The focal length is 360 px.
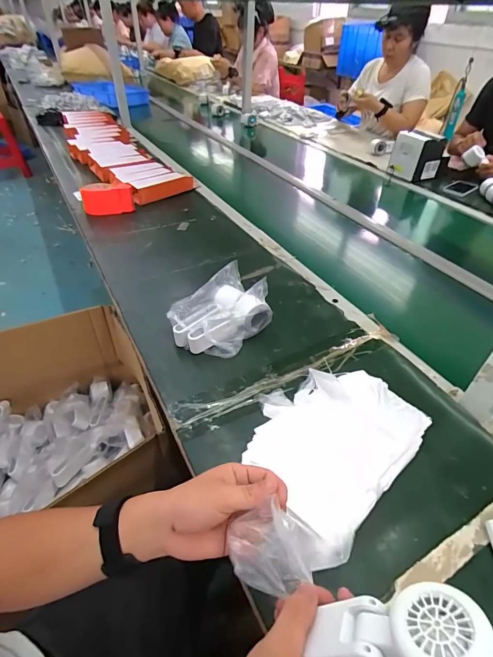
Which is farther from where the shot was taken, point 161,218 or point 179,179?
point 179,179

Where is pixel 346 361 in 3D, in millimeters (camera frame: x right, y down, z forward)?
(175, 58, 629)

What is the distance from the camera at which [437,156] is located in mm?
1287

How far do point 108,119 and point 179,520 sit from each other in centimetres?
195.7

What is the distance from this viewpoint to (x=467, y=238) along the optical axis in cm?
145.6

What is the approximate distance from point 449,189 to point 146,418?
1.249 metres

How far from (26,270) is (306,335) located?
2087mm

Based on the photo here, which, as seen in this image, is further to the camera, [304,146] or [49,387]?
[304,146]

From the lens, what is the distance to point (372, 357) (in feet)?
2.071

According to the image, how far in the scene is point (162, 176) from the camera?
1143mm

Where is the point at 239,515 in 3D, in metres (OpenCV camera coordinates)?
(-0.006, 0.171, 0.329)

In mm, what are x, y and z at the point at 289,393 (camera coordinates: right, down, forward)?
(70, 105, 575)

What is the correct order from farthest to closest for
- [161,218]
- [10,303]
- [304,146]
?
[10,303] > [304,146] > [161,218]

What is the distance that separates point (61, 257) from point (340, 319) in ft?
6.922

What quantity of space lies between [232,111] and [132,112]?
603mm

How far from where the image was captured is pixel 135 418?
882 millimetres

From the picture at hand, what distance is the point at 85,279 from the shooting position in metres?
2.160

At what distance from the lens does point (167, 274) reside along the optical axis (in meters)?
0.842

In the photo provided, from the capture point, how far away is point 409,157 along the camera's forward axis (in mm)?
1299

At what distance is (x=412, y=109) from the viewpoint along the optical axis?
66.88 inches

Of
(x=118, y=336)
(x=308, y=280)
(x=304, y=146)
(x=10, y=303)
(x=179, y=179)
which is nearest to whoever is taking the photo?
(x=308, y=280)

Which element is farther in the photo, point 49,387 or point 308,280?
point 49,387

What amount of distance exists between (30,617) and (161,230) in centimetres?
84.9
